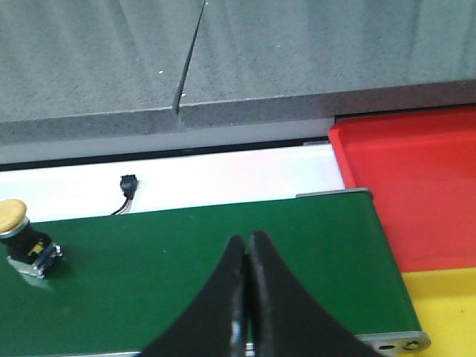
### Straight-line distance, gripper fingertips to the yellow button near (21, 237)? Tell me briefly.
Around 11.8 inches to the yellow button near (21, 237).

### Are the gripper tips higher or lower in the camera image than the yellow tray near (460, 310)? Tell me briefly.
In the camera image, the gripper tips appear higher than the yellow tray near (460, 310).

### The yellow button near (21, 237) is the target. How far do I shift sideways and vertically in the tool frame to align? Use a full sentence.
It's 7.8 inches left and 4.4 inches down in the gripper's frame.

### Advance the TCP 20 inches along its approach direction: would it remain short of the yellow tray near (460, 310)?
no

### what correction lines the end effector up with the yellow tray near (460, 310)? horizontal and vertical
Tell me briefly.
About 7.8 inches right and 7.6 inches down.

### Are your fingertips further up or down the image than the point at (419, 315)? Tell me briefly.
The fingertips are further up in the image.

